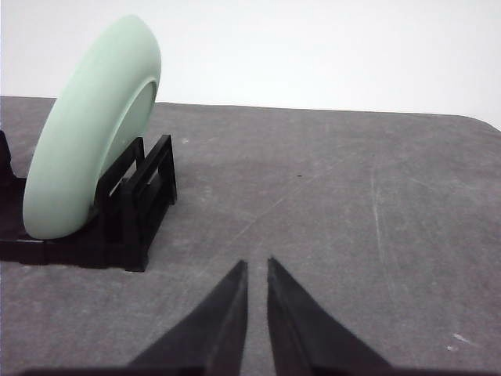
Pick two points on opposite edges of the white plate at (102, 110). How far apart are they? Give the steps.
Real size ≈ 17.3 cm
Edges: (28, 233), (151, 32)
Size in pixels = sqrt((151 - 28)^2 + (233 - 32)^2) = 236 px
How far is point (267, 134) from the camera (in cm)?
58.3
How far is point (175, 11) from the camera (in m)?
0.636
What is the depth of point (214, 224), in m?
0.363
